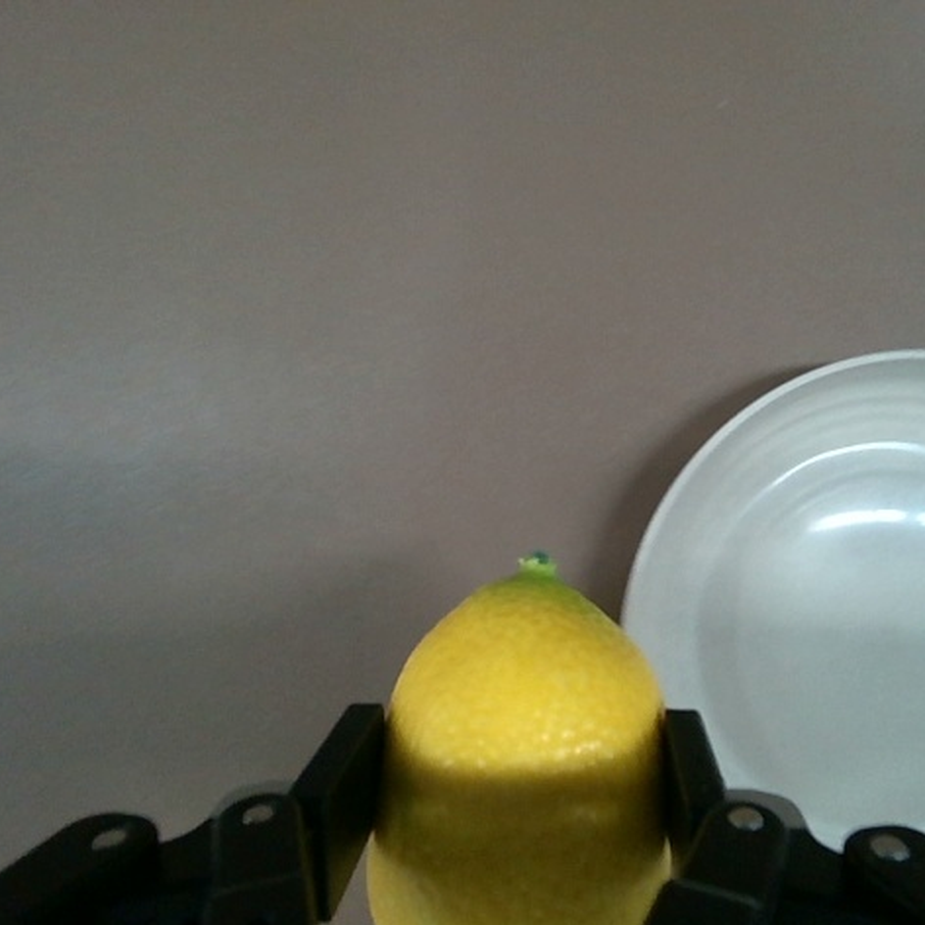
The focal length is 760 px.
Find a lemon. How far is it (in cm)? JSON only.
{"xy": [518, 831], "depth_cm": 13.0}
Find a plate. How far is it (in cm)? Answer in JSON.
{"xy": [910, 583], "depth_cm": 26.6}
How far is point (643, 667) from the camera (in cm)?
16.2
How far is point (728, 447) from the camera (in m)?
0.25
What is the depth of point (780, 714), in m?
0.26
